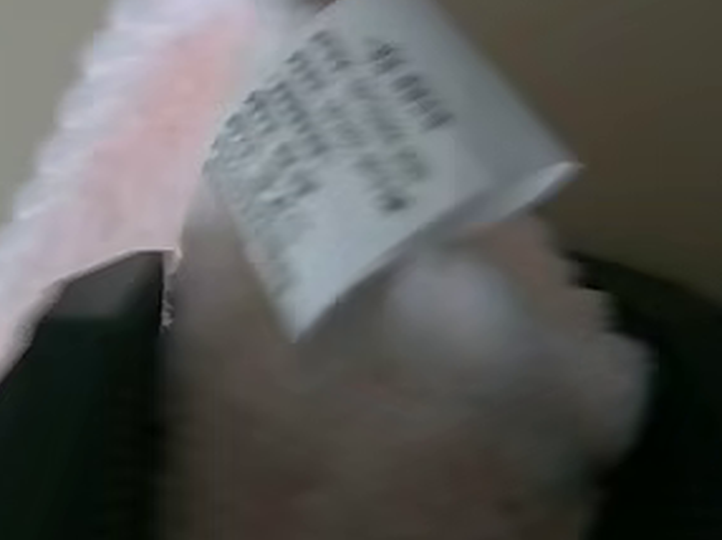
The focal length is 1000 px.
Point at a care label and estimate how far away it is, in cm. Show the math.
Location: (390, 145)
Opposite edges: (231, 217), (493, 71)
Size in the image = sqrt((493 - 231)^2 + (217 - 71)^2) = 300 px
True size ≈ 2.4 cm
Depth = focal length * true size / size in the image = 1000 * 2.4 / 300 = 8.0 cm
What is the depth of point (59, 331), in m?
0.076
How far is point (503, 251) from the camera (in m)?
0.076
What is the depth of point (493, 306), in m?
0.073
